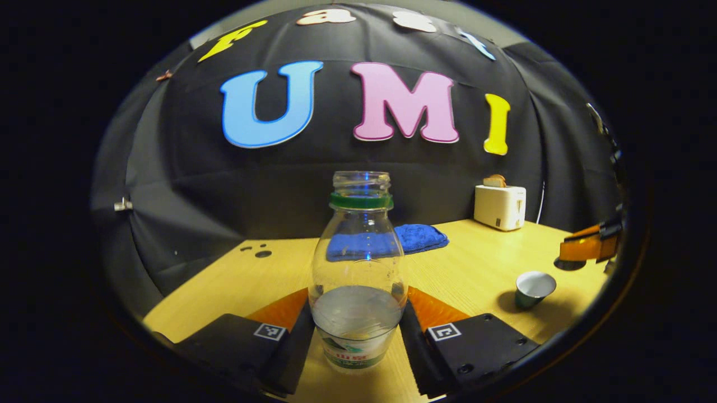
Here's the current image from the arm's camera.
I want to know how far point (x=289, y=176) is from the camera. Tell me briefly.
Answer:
In this image, the depth of point (x=289, y=176) is roughly 46.2 cm.
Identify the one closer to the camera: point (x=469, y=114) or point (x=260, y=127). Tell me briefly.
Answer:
Depth-wise, of point (x=469, y=114) and point (x=260, y=127), the nearer is point (x=260, y=127).
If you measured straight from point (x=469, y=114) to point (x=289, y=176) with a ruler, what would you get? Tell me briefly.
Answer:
The vector from point (x=469, y=114) to point (x=289, y=176) has a length of 64.6 cm.
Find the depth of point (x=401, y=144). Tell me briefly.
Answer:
The camera sees point (x=401, y=144) at a depth of 47.8 cm.
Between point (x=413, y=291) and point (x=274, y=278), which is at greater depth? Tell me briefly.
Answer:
Of point (x=413, y=291) and point (x=274, y=278), the one sitting further away is point (x=274, y=278).
